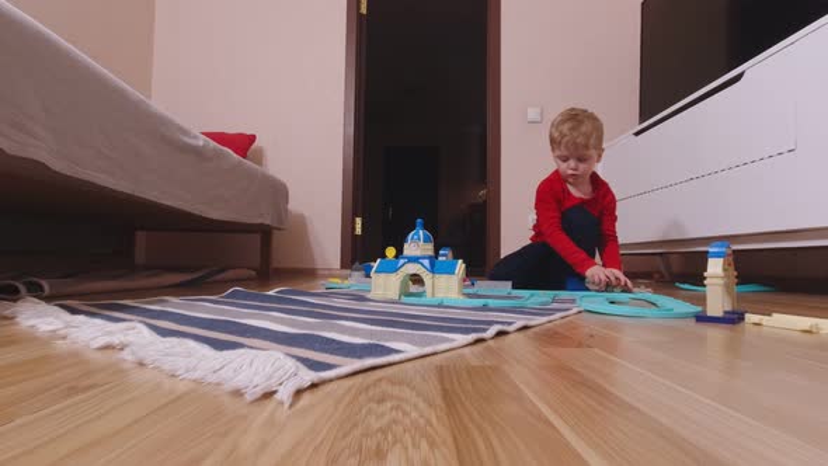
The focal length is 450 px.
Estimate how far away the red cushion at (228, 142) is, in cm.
221.9
